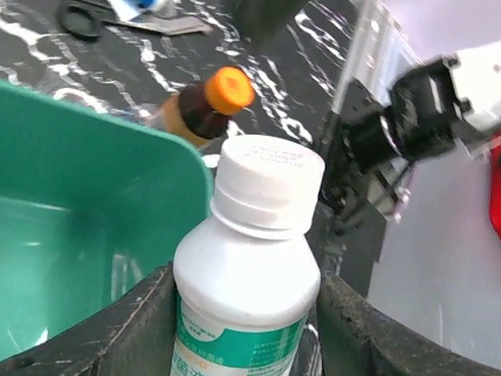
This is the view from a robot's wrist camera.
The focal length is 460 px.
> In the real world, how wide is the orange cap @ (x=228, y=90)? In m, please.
0.03
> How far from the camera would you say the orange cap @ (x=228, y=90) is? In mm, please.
304
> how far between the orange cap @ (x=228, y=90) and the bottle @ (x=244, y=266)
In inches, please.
8
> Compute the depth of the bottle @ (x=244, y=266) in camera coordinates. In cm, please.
12
